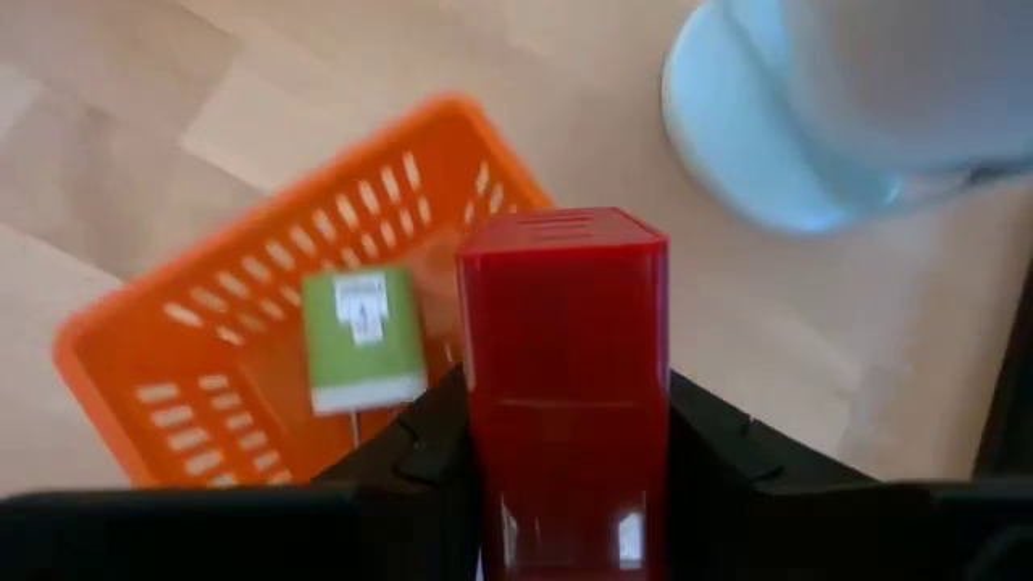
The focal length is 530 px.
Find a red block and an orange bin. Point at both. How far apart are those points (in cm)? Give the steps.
Red block: at (562, 323), depth ≈ 6.5 cm
Orange bin: at (178, 355), depth ≈ 13.8 cm
Offset across the image ≈ 9.6 cm
Depth offset = 13.8 - 6.5 = 7.3 cm
Distance = √(offset across the image² + depth offset²) = √(9.6² + 7.3²) = 12.1 cm
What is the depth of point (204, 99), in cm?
18.4
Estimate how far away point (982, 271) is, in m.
0.210
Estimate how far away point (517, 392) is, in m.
0.067
